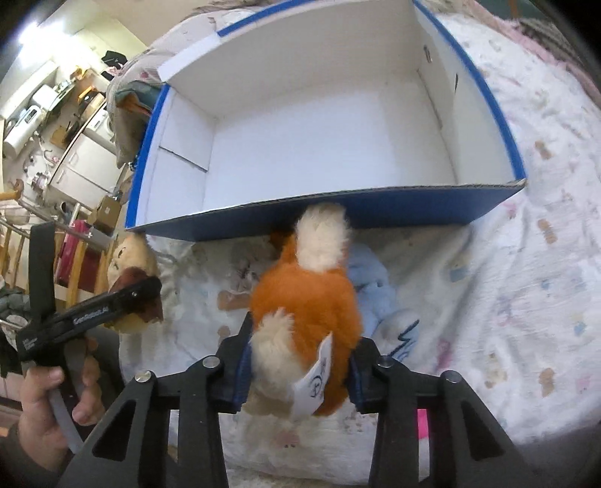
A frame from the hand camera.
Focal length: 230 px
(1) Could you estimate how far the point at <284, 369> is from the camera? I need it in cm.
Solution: 7.5 centimetres.
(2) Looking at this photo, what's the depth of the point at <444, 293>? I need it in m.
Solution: 0.167 metres.
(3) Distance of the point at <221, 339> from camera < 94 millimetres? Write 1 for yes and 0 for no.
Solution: 0
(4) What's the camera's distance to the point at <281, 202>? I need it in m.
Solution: 0.126 metres.
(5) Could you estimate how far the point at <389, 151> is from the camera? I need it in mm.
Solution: 213 millimetres.
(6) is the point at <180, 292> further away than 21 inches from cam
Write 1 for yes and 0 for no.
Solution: 0
